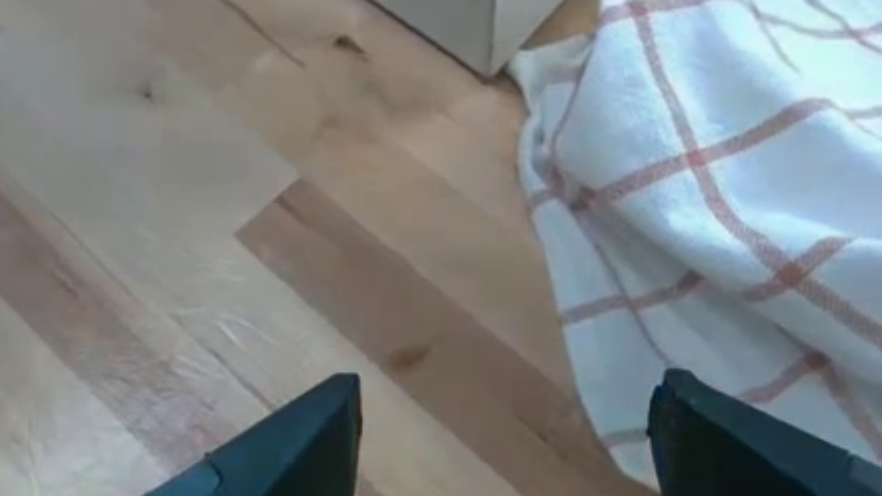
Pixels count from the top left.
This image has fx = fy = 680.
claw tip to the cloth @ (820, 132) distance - 178 mm
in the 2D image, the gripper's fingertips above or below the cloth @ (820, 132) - below
